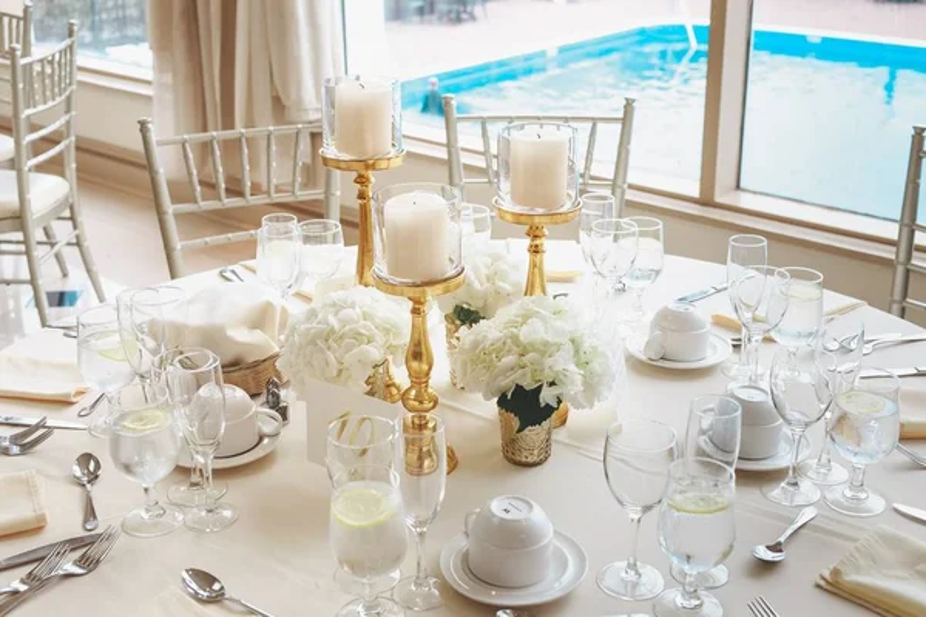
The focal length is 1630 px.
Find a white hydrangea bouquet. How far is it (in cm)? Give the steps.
Location: (344, 338)
Opposite edges: (278, 366), (406, 313)
Size in pixels = √((406 - 278)² + (366 - 313)²) = 139 px
Real size ≈ 16.0 cm
Depth = focal length · real size / size in pixels = 1630 · 16.0 / 139 = 187.6 cm
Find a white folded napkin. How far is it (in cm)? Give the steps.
Location: (233, 323)
Opposite edges: (167, 323), (287, 320)
Size in pixels = √((287 - 167)² + (323 - 320)²) = 120 px
Real size ≈ 15.4 cm
Depth = focal length · real size / size in pixels = 1630 · 15.4 / 120 = 209.2 cm
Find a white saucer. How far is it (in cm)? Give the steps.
Location: (527, 596)
Opposite edges: (445, 576), (584, 574)
Size in pixels = √((584 - 445)² + (576 - 574)²) = 139 px
Real size ≈ 14.6 cm
Depth = focal length · real size / size in pixels = 1630 · 14.6 / 139 = 171.2 cm
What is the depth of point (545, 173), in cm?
199.0
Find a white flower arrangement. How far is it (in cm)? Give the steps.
Location: (537, 355)
Opposite edges: (457, 349), (618, 363)
Size in pixels = √((618 - 457)² + (363 - 349)²) = 162 px
Real size ≈ 18.3 cm
Depth = focal length · real size / size in pixels = 1630 · 18.3 / 162 = 184.1 cm
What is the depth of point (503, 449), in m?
1.95
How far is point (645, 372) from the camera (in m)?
2.18
